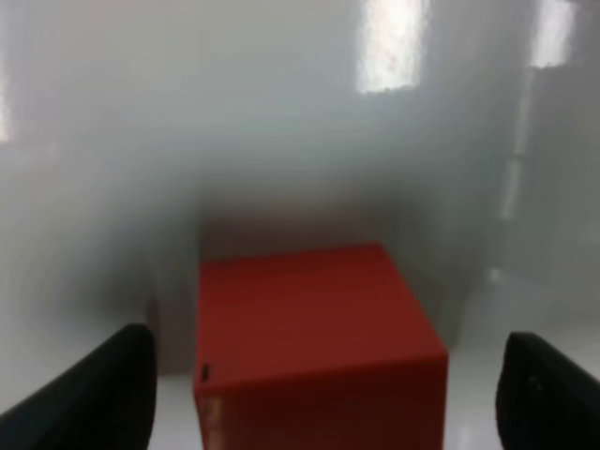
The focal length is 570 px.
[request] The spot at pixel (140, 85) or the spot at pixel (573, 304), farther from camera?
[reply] spot at pixel (573, 304)
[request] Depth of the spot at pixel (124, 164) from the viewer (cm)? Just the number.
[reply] 12.0
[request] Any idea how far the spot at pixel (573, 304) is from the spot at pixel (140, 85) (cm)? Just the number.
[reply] 12.0
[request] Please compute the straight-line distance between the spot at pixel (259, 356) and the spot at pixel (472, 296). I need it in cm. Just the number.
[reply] 7.0
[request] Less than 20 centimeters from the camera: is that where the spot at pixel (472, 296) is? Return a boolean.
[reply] True
